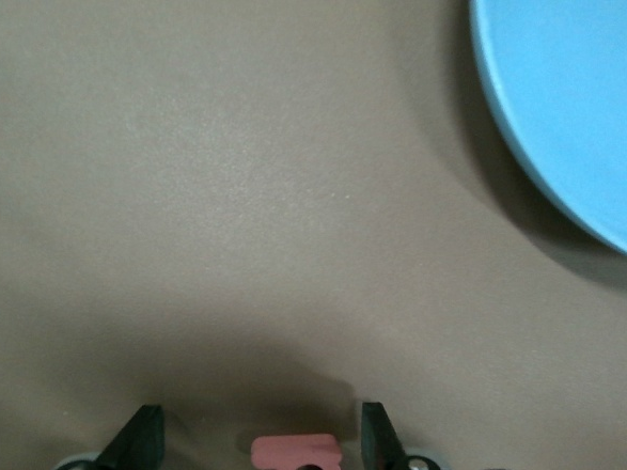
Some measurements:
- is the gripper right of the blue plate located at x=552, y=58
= No
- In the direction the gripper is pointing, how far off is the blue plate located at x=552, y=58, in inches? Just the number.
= 0.4
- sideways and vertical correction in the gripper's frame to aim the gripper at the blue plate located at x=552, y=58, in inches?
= 4.5 right, 5.6 up
